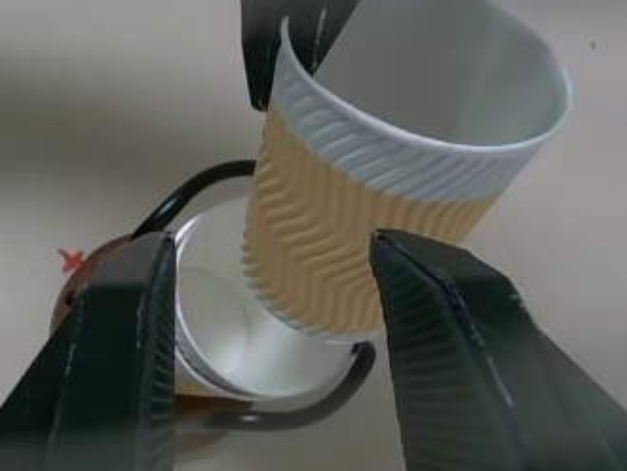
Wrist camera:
(1) In this picture, how far from the camera is point (x=350, y=242), in centimetres? A rough figure will do.
Solution: ~19 cm.
(2) Along the viewing direction, how far away is point (x=97, y=327), in centimetres? A rough figure will do.
Solution: ~7 cm.
(3) Figure out whether point (x=390, y=263) or point (x=107, y=416) is nearer the camera.
Solution: Point (x=107, y=416).
(4) Work out how far point (x=276, y=82) is from the camera's viewpoint. In centimetres, please. A rough figure will do.
Solution: ~18 cm.
(5) I want to know how far point (x=44, y=230) is from the camera. In centimetres, please. A rough figure will do.
Solution: ~34 cm.
(6) From this vantage point, how far off is point (x=160, y=325), in centimetres? A rough figure will do.
Solution: ~8 cm.
(7) Between point (x=97, y=327) and point (x=350, y=242), what's the distance, in centimetres? A rough figure will do.
Solution: ~12 cm.
